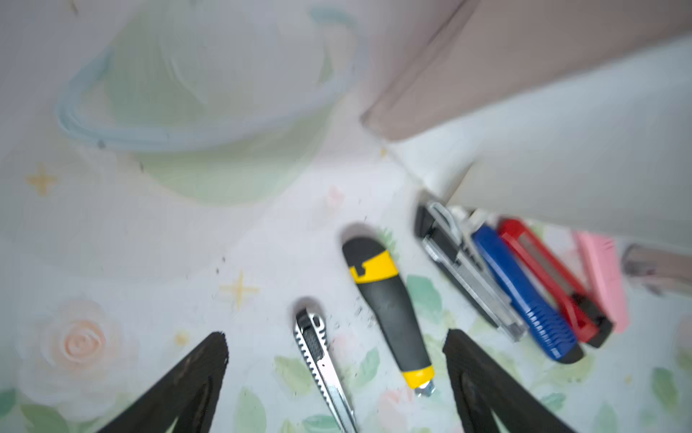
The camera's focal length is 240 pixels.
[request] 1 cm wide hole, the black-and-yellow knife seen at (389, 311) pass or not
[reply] No
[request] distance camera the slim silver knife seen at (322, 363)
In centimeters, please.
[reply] 21.8 cm
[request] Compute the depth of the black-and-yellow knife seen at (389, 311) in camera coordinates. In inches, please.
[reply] 8.3 in
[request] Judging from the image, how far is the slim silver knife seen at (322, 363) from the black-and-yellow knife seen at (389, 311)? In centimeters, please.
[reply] 7.6 cm
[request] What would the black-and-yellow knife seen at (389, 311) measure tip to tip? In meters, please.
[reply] 0.154 m
